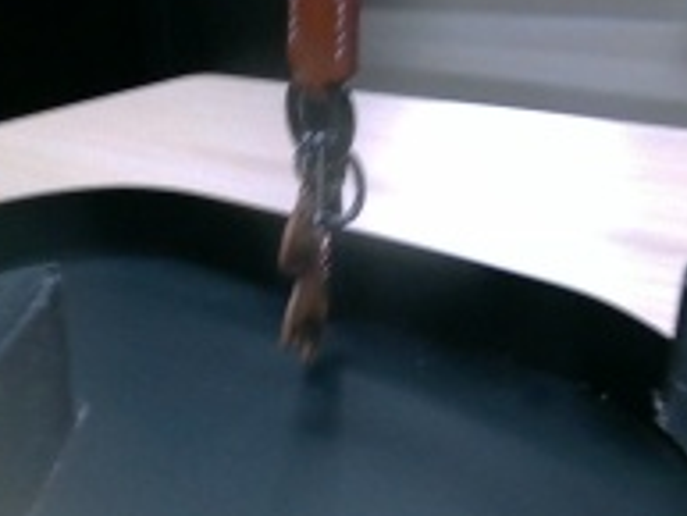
distance from camera to the point at <247, 300>? -> 29.0 cm
which of the point at <258, 240> and the point at <656, 108> does the camera see from farther away -> The point at <656, 108>
Say the depth of the point at <453, 211>. -> 38.2 cm
Say whether the point at <90, 290> is located less than 23 cm from the camera that shot this. (yes/no) -> No
